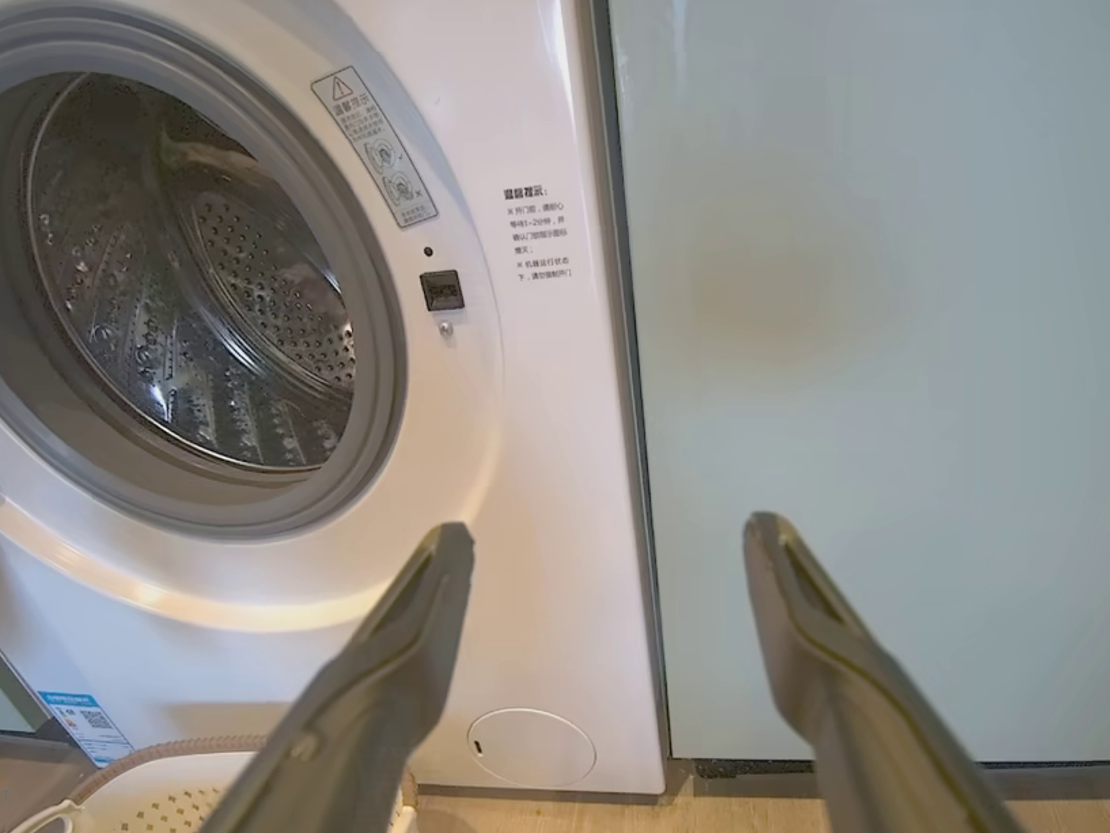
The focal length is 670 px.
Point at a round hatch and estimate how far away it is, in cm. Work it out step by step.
Position in the image: (529, 746)
Edges: (467, 744), (597, 753)
Span in the image = sqrt((597 - 467)**2 + (753 - 744)**2) = 130 px
Real span ~ 11.2 cm
Depth = focal length * real span / span in the image = 670 * 11.2 / 130 = 57.7 cm
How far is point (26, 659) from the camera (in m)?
0.587
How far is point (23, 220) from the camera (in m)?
0.459
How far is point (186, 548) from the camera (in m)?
0.513
